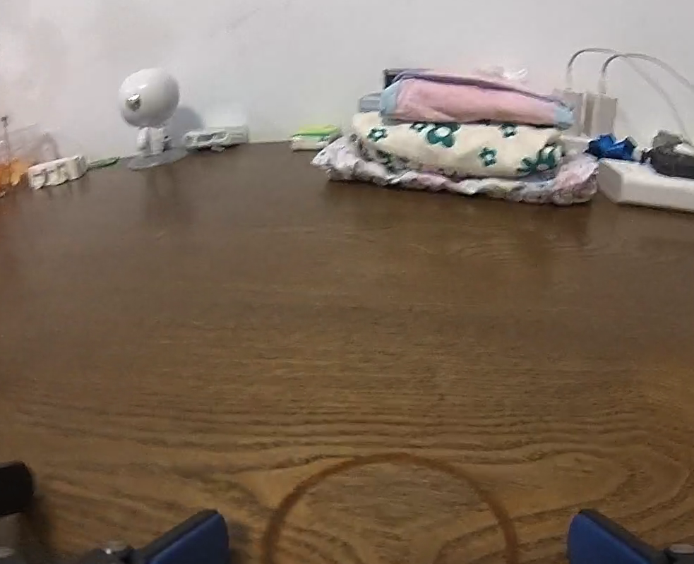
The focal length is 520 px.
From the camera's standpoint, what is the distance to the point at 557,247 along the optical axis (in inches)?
12.56

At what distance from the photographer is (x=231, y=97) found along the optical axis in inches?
26.07

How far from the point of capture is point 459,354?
21.8 centimetres

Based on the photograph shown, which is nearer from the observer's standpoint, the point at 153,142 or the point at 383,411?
the point at 383,411

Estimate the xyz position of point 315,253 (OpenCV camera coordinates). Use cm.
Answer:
(-1.9, -1.7, 32.1)

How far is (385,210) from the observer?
0.39 m

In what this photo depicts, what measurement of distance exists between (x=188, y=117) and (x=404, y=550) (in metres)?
0.67

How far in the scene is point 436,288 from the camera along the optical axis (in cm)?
27.3

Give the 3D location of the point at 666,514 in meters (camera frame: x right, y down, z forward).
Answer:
(0.102, 0.070, 0.133)

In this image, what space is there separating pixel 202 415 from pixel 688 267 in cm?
30.3

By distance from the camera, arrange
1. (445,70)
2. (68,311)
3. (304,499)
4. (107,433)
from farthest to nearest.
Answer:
(445,70) > (68,311) > (107,433) > (304,499)

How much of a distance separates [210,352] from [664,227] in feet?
1.12

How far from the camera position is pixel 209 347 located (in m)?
0.24

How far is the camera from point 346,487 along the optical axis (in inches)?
6.15

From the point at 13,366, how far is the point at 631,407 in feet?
0.97

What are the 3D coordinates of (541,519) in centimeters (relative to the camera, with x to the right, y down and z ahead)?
(5.8, 7.0, 13.8)

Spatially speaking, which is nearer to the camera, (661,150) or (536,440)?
(536,440)

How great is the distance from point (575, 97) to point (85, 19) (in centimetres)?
66.8

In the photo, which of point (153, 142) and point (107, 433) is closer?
point (107, 433)

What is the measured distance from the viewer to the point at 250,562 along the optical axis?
132mm

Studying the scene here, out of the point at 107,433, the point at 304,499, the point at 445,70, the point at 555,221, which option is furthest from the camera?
the point at 445,70

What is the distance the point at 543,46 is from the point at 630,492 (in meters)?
0.54

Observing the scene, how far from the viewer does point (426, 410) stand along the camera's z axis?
18.7 centimetres
